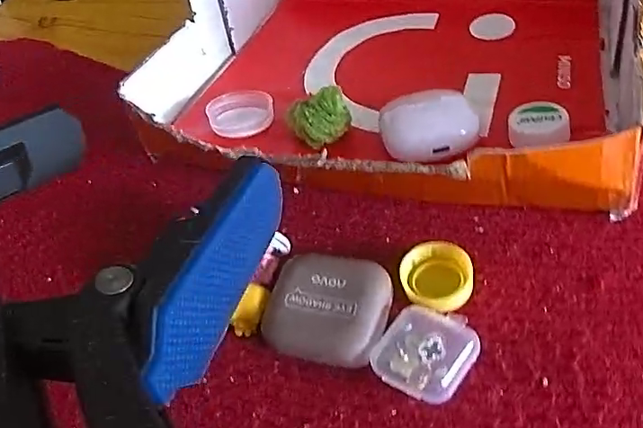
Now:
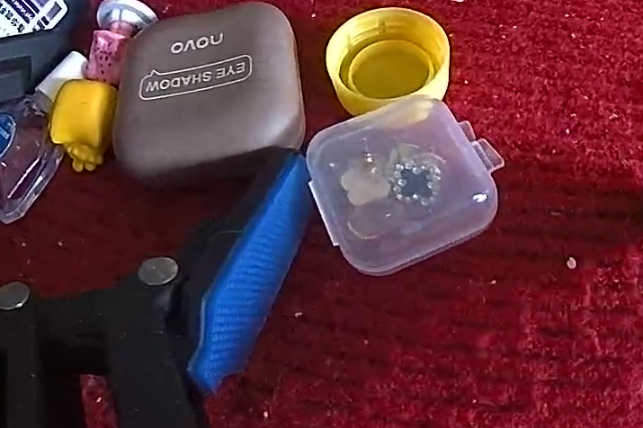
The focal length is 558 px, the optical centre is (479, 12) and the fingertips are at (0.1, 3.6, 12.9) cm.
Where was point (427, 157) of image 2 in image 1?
[436, 337]
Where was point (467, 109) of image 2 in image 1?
[485, 299]
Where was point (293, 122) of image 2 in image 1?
[378, 325]
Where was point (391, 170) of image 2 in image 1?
[420, 345]
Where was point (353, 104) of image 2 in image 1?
[416, 300]
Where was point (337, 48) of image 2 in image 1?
[405, 265]
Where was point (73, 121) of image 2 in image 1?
[242, 309]
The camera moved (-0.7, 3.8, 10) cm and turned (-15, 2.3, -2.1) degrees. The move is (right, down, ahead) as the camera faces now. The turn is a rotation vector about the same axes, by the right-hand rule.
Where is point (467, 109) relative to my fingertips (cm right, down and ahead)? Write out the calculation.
Match in image 1: (485, 299)
Lens distortion: too large to triangulate
Depth by eye ≈ 13.8 cm
Right of the camera = (x - centre x) * depth / focal length = (467 - 479) * 13.8 / 558 = -0.3 cm
Down from the camera = (y - centre y) * depth / focal length = (109 - 12) * 13.8 / 558 = 2.4 cm
From the fingertips = (right, down, depth) - fingertips = (-0.3, 2.4, 13.8) - (0.1, 3.6, 12.9) = (-0.4, -1.2, 0.9) cm
If I closed now, would that point be between the fingertips? maybe
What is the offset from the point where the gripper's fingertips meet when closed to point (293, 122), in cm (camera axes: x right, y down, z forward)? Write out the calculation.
Match in image 1: (378, 325)
Lens distortion: too large to triangulate
Depth by eye ≈ 11.9 cm
Right of the camera ≈ -4.2 cm
Down from the camera ≈ 2.5 cm
From the fingertips = (right, down, depth) - fingertips = (-4.2, 2.5, 11.9) - (0.1, 3.6, 12.9) = (-4.3, -1.1, -1.0) cm
If I closed now, would that point be between the fingertips? maybe
